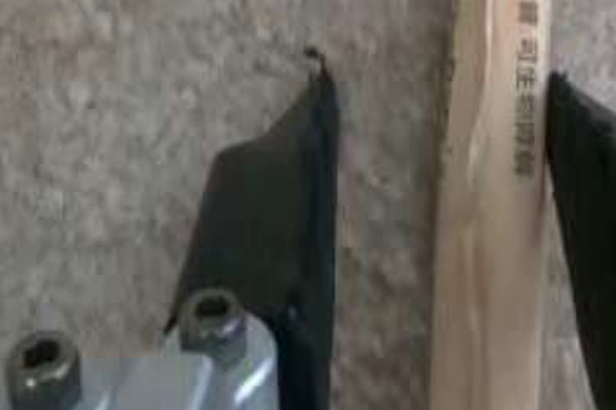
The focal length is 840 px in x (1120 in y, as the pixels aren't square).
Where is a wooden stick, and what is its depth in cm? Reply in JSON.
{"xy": [494, 45], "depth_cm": 12.3}
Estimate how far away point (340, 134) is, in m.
0.125
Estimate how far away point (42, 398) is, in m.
0.077
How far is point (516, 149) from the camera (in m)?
0.121
